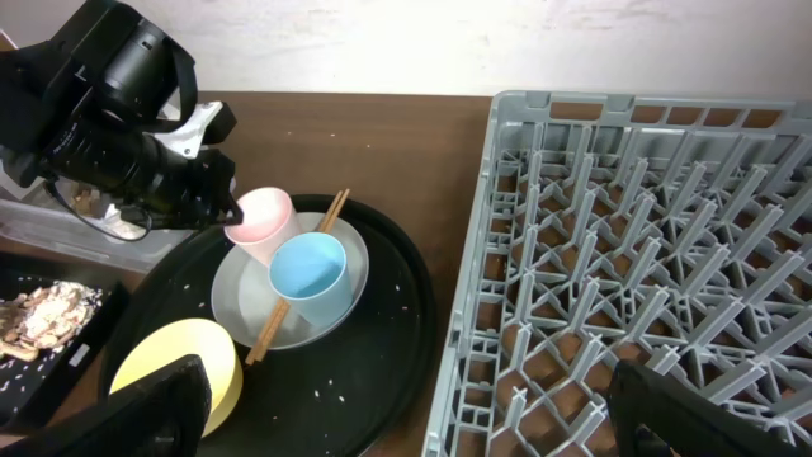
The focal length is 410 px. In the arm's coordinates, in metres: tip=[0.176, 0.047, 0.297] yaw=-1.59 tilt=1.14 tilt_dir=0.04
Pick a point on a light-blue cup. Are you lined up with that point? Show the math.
Light-blue cup: pixel (308, 274)
Going straight down, the gripper lands: below the picture
Error right in the picture ≈ -0.134 m
Error up in the picture ≈ 0.209 m
Picture right, in the arm's axes = (cos(yaw), sin(yaw)) = (cos(-1.59), sin(-1.59)) = (-0.019, -1.000)
Picture up, in the arm's axes = (-sin(yaw), cos(yaw)) = (1.000, -0.019)
Move = error right * picture right + error up * picture up = -0.134 * (-0.019, -1.000) + 0.209 * (1.000, -0.019) = (0.212, 0.130) m
Target = tip + move = (0.176, 0.047) + (0.212, 0.130) = (0.388, 0.177) m
Distance to move = sqrt(0.212^2 + 0.130^2) = 0.249 m
Lined up (within 0.02 m)? 0.249 >= 0.02, so no
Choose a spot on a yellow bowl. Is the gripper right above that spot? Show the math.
Yellow bowl: pixel (188, 340)
Going straight down, the gripper lands: below the picture
Error right in the picture ≈ -0.260 m
Error up in the picture ≈ 0.149 m
Picture right, in the arm's axes = (cos(yaw), sin(yaw)) = (cos(-1.59), sin(-1.59)) = (-0.019, -1.000)
Picture up, in the arm's axes = (-sin(yaw), cos(yaw)) = (1.000, -0.019)
Move = error right * picture right + error up * picture up = -0.260 * (-0.019, -1.000) + 0.149 * (1.000, -0.019) = (0.154, 0.257) m
Target = tip + move = (0.176, 0.047) + (0.154, 0.257) = (0.330, 0.304) m
Distance to move = sqrt(0.154^2 + 0.257^2) = 0.300 m
Lined up (within 0.02 m)? 0.300 >= 0.02, so no
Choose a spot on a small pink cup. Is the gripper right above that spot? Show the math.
Small pink cup: pixel (259, 217)
Going straight down, the gripper lands: below the picture
Error right in the picture ≈ -0.189 m
Error up in the picture ≈ 0.266 m
Picture right, in the arm's axes = (cos(yaw), sin(yaw)) = (cos(-1.59), sin(-1.59)) = (-0.019, -1.000)
Picture up, in the arm's axes = (-sin(yaw), cos(yaw)) = (1.000, -0.019)
Move = error right * picture right + error up * picture up = -0.189 * (-0.019, -1.000) + 0.266 * (1.000, -0.019) = (0.270, 0.184) m
Target = tip + move = (0.176, 0.047) + (0.270, 0.184) = (0.446, 0.231) m
Distance to move = sqrt(0.270^2 + 0.184^2) = 0.327 m
Lined up (within 0.02 m)? 0.327 >= 0.02, so no
